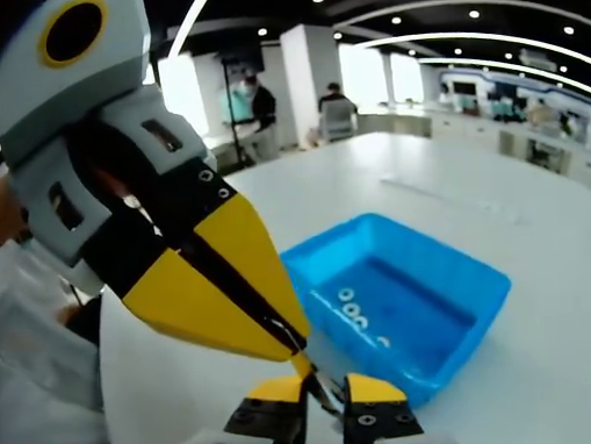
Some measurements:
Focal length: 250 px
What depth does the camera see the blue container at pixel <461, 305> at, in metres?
around 0.180 metres

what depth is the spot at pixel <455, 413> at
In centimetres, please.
around 10.5 centimetres

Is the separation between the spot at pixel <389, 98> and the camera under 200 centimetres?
no

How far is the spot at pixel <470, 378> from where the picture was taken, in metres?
around 0.124 metres

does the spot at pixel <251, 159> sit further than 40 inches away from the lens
yes

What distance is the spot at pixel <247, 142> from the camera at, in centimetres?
around 207.7 centimetres

